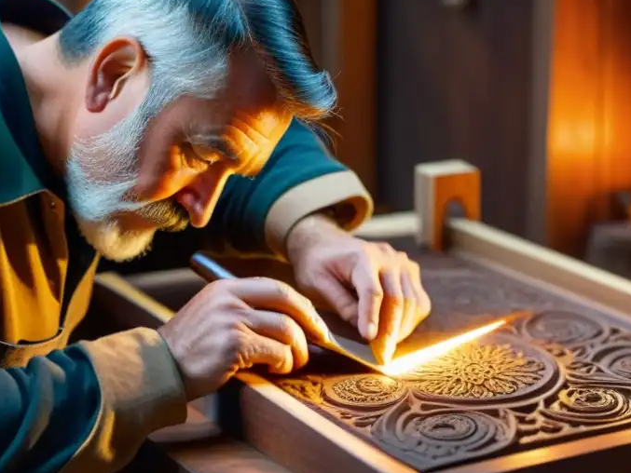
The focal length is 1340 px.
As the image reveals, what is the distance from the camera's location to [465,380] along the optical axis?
5.50 feet

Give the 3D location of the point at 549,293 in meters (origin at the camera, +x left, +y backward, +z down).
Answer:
(-0.35, -2.01, 0.09)

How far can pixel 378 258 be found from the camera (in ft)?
6.29

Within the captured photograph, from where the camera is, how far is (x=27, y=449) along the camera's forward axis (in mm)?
1422

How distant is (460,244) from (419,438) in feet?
2.62

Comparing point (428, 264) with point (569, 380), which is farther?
point (428, 264)

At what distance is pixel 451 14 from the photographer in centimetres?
302

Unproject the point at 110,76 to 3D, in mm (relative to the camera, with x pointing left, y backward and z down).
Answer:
(253, -1647, -198)

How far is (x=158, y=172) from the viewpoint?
5.43 feet

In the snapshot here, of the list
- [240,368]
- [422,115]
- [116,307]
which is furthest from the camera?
[422,115]

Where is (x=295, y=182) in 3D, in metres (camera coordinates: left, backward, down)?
(0.03, -2.11, -0.08)

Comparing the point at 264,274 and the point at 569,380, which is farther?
the point at 264,274

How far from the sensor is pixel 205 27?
1569 mm

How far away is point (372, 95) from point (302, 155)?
1197 mm

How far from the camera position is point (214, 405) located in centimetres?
171

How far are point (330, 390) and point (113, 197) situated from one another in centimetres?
37

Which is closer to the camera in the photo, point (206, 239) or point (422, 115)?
point (206, 239)

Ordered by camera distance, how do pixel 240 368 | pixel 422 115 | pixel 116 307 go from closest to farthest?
pixel 240 368 → pixel 116 307 → pixel 422 115

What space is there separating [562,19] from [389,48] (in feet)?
2.28

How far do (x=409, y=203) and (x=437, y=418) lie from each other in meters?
1.81

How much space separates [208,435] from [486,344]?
15.9 inches

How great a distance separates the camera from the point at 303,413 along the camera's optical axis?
1.54 metres

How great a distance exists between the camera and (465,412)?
1578 millimetres
